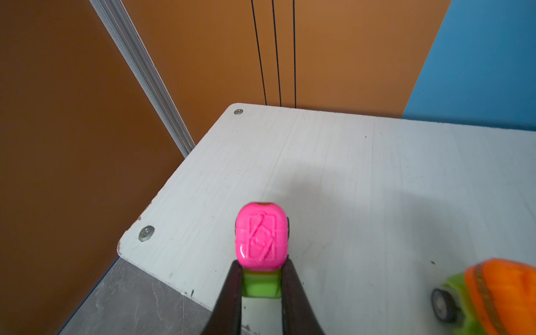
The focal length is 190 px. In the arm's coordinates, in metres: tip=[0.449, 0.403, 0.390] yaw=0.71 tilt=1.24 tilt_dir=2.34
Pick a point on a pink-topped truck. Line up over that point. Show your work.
Pink-topped truck: pixel (261, 236)
Going straight down, the gripper lands at: (259, 269)
Offset right in the picture ≈ 0.005 m
Offset up in the picture ≈ 0.003 m
Picture right, in the arm's axes = (cos(yaw), sin(yaw)) = (cos(0.71), sin(0.71)) = (0.758, 0.652)
Picture up, in the arm's axes = (-sin(yaw), cos(yaw)) = (-0.652, 0.758)
Move = offset right × picture right + offset up × picture up = 0.005 × (0.758, 0.652) + 0.003 × (-0.652, 0.758) = (0.002, 0.006) m
New position = tip + move = (0.449, 0.403) + (0.002, 0.006) = (0.451, 0.409) m
Distance to move = √(0.002² + 0.006²) = 0.006 m
Already lined up (within 0.02 m)? 0.006 < 0.02, so yes
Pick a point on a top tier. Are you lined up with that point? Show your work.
Top tier: pixel (347, 174)
Going straight down, the gripper lands at: (259, 269)
Offset right in the picture ≈ 0.070 m
Offset up in the picture ≈ 0.071 m
Picture right, in the arm's axes = (cos(yaw), sin(yaw)) = (cos(0.71), sin(0.71)) = (0.758, 0.652)
Picture up, in the arm's axes = (-sin(yaw), cos(yaw)) = (-0.652, 0.758)
Move = offset right × picture right + offset up × picture up = 0.070 × (0.758, 0.652) + 0.071 × (-0.652, 0.758) = (0.007, 0.099) m
New position = tip + move = (0.449, 0.403) + (0.007, 0.099) = (0.456, 0.502) m
Distance to move = √(0.007² + 0.099²) = 0.099 m
Lined up (within 0.02 m)? 0.099 ≥ 0.02, so no
